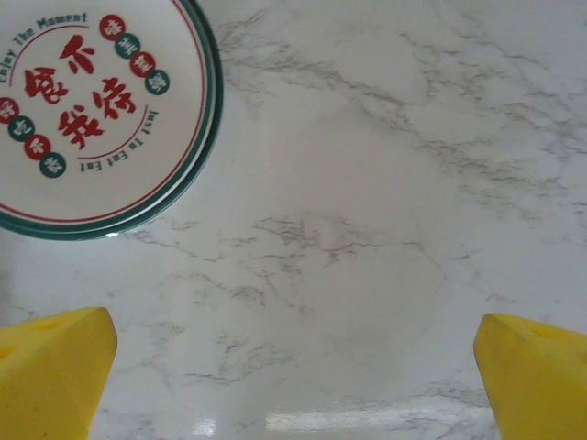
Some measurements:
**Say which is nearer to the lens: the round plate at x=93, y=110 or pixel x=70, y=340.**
pixel x=70, y=340

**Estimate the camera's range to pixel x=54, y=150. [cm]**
22.7 centimetres

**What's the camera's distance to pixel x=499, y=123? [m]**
0.282 metres

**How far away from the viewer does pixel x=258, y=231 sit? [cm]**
26.9 centimetres

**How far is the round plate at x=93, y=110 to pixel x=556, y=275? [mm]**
366 millimetres

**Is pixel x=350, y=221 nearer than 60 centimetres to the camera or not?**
yes

